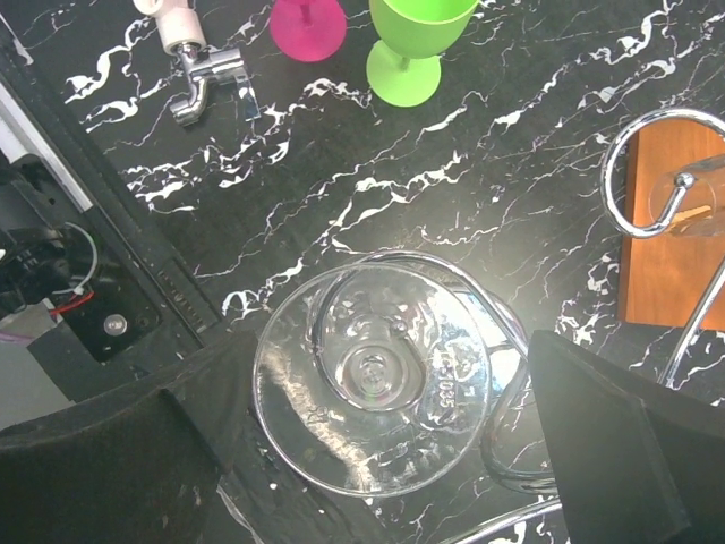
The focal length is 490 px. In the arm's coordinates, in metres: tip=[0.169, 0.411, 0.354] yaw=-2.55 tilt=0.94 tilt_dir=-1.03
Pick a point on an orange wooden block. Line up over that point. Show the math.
Orange wooden block: pixel (668, 263)
Spot straight below the gripper: (367, 319)
Gap right in the image ≈ 0.303 m
Gap up in the image ≈ 0.054 m
Image right, in the arm's axes = (cos(yaw), sin(yaw)) = (cos(-2.55), sin(-2.55)) = (-0.830, -0.558)
Image up, in the arm's axes = (-sin(yaw), cos(yaw)) = (0.558, -0.830)
Move = gap right × image right + gap up × image up = 0.303 × (-0.830, -0.558) + 0.054 × (0.558, -0.830) = (-0.221, -0.214) m
New position = tip + move = (0.169, 0.411) + (-0.221, -0.214) = (-0.052, 0.197) m
Length of the move = √((-0.221)² + (-0.214)²) = 0.308 m
Lined up to begin with (within 0.02 m)? 0.308 ≥ 0.02, so no
